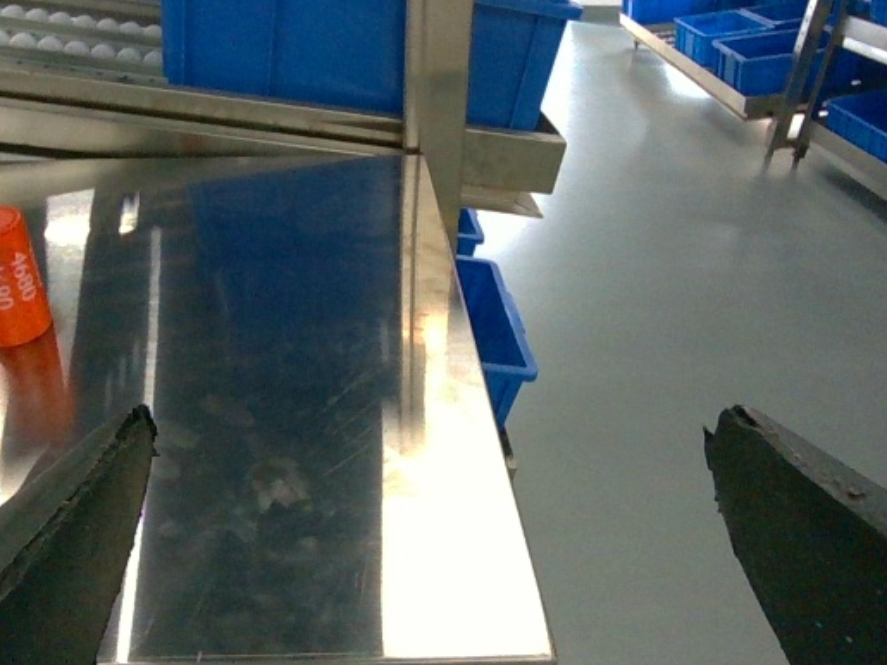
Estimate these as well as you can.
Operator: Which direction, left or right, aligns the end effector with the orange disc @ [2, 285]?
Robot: left
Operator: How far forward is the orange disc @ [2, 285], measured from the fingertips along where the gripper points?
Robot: roughly 29.2 cm
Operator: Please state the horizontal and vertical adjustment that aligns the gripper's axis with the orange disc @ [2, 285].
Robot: left 24.6 cm / down 15.8 cm
